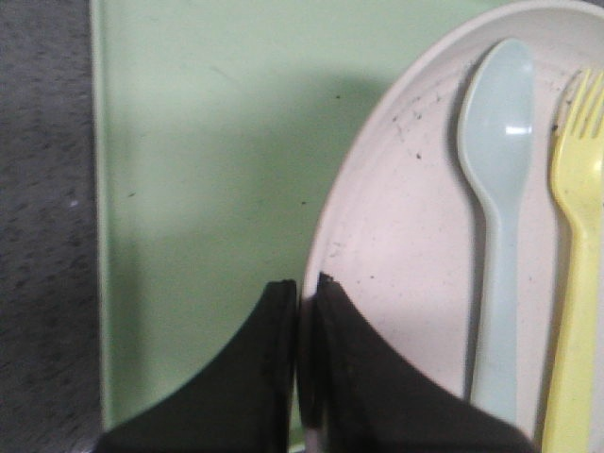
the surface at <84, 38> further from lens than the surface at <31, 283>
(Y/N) Y
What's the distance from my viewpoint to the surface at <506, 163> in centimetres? 17.4
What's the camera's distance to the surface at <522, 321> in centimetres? 18.5
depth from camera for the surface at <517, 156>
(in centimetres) 17.6
